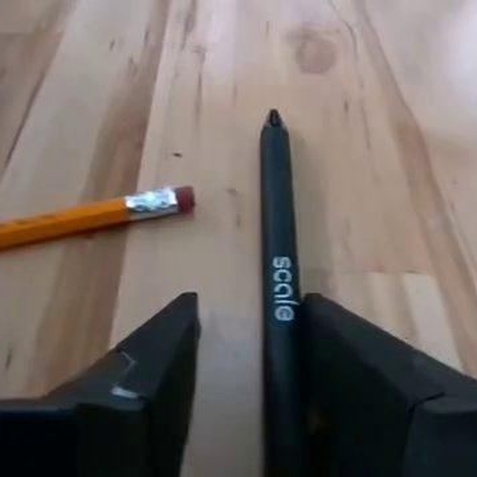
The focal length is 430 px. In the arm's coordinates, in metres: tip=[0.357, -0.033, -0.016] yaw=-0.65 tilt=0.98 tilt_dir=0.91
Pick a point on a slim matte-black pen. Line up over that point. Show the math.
Slim matte-black pen: at (281, 272)
Going straight down, the gripper lands at: (256, 316)
Gap right in the image ≈ 0.007 m
Gap up in the image ≈ 0.010 m
Image right, in the arm's axes = (cos(yaw), sin(yaw)) = (cos(-0.65), sin(-0.65)) = (0.796, -0.605)
Image up, in the arm's axes = (-sin(yaw), cos(yaw)) = (0.605, 0.796)
Move = gap right * image right + gap up * image up = 0.007 * (0.796, -0.605) + 0.010 * (0.605, 0.796) = (0.012, 0.004) m
Goal = tip + move = (0.357, -0.033) + (0.012, 0.004) = (0.369, -0.029) m
Length of the move = sqrt(0.012^2 + 0.004^2) = 0.013 m
Already lined up (within 0.02 m)? 0.013 < 0.02, so yes
